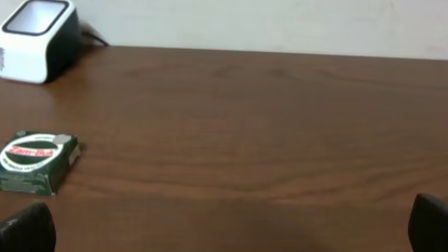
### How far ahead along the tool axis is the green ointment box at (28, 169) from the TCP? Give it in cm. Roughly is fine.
Estimated 19 centimetres.

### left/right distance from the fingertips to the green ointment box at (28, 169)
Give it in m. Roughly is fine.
Should be 0.18 metres left.

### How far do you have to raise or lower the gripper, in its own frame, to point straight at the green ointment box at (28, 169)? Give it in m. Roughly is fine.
The gripper should go 0.11 metres down.

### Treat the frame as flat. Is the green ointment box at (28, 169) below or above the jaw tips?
The green ointment box at (28, 169) appears above the jaw tips in the frame.

